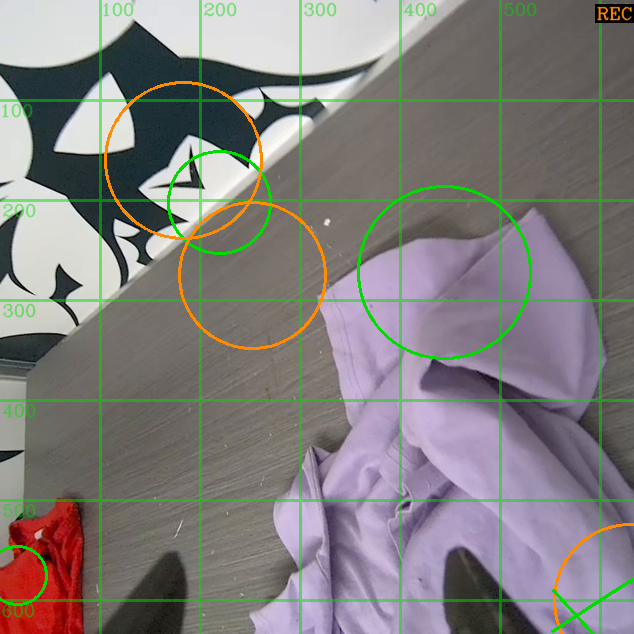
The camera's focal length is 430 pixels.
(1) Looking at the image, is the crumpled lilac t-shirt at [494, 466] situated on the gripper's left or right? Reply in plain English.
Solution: To bring the tool in line with the crumpled lilac t-shirt at [494, 466], nudge it right.
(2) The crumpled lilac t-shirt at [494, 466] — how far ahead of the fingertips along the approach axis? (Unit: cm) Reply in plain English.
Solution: In the pointing direction, the distance still to close between the jaws and the crumpled lilac t-shirt at [494, 466] is 11.0 cm.
